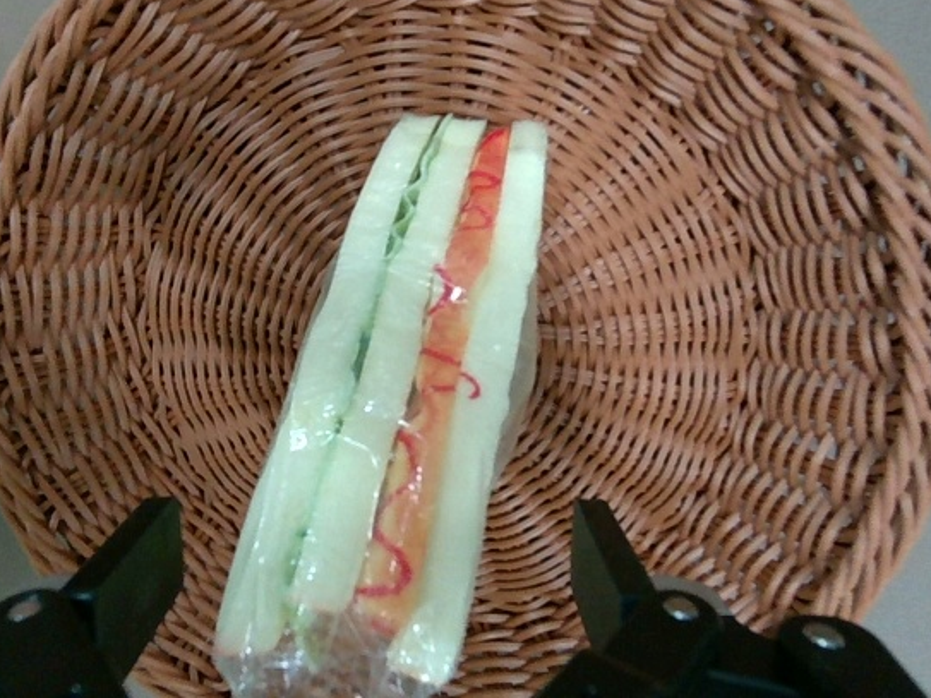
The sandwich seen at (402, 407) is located 3 cm from the end effector's fingertips.
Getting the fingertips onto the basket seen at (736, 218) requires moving 11 cm to the right, 7 cm up and 6 cm forward.
